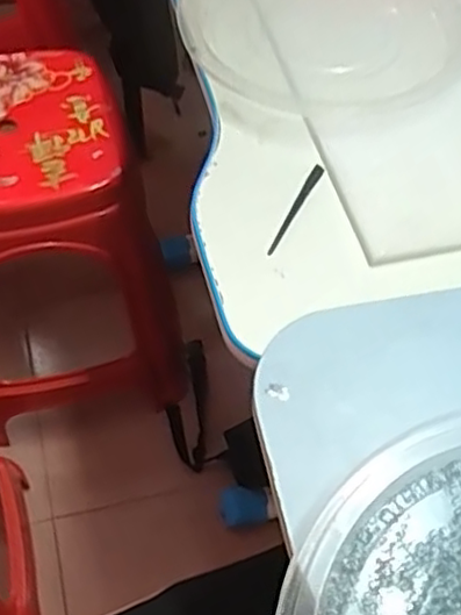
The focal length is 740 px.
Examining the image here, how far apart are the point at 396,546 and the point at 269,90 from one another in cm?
37.9

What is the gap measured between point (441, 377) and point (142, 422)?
82.9 centimetres

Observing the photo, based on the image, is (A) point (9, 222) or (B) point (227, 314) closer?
(B) point (227, 314)

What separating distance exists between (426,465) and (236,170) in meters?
0.286

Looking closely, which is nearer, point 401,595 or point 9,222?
point 401,595

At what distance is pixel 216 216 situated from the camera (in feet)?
1.684

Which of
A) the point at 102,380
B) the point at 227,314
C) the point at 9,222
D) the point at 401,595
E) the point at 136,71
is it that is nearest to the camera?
the point at 401,595

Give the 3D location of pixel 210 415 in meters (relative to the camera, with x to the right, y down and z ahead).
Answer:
(-0.030, 0.164, 1.115)

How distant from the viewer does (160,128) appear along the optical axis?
1.399 metres

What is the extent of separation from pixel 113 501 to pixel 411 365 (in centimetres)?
80.6

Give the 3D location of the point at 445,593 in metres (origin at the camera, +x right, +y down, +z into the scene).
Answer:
(0.090, 0.120, 0.299)

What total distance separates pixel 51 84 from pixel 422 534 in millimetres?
773

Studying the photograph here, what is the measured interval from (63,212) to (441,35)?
43.4 centimetres

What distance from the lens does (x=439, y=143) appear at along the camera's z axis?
0.553 meters

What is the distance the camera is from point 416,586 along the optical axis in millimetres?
303

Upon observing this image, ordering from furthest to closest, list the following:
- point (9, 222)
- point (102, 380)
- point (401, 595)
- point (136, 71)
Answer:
point (136, 71)
point (102, 380)
point (9, 222)
point (401, 595)

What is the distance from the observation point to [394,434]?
334 millimetres

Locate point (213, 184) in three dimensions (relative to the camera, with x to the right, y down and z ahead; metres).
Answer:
(-0.012, -0.086, 0.535)

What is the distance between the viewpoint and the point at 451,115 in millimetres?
567

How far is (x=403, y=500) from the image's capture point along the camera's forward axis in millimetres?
327

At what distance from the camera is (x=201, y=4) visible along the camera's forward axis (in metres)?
0.623

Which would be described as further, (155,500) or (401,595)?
(155,500)

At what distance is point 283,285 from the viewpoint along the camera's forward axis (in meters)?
0.488
